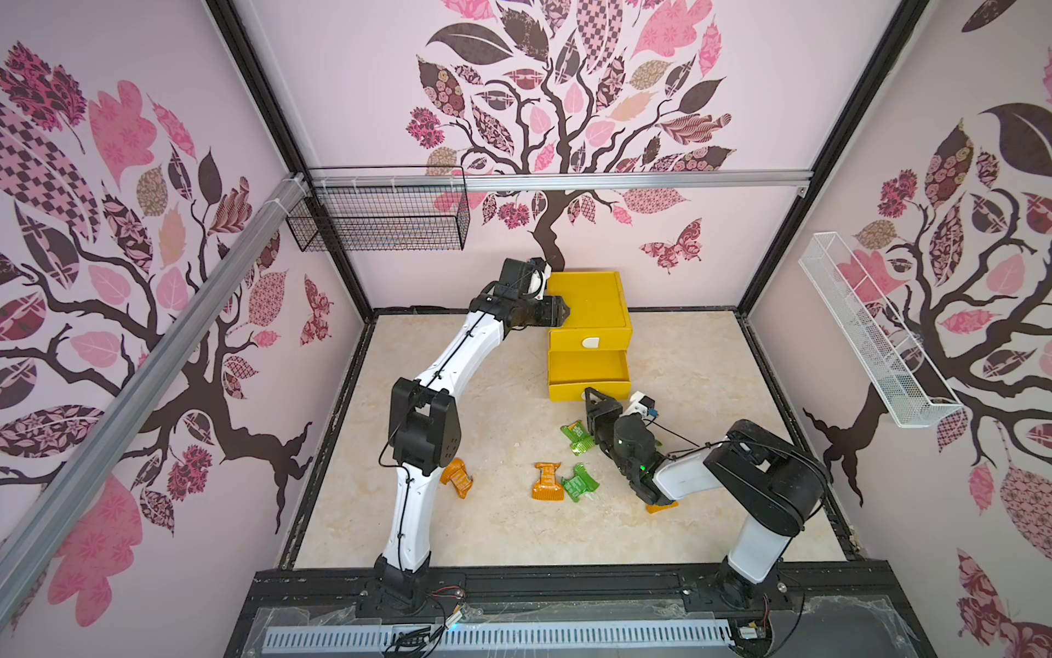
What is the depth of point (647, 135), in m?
0.894
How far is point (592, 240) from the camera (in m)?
1.112
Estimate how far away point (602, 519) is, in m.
0.842
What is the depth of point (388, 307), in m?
1.260
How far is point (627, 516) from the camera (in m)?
0.851
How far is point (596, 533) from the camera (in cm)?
82.7
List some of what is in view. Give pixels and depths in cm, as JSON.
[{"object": "white wire shelf basket", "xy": [850, 306], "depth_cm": 85.8}, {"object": "black wire basket", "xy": [321, 219], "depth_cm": 99.7}]
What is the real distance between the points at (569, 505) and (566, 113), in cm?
85.0
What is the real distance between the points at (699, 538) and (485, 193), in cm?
93.3
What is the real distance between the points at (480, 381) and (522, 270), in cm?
41.9
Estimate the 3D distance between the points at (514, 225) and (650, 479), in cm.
73.0
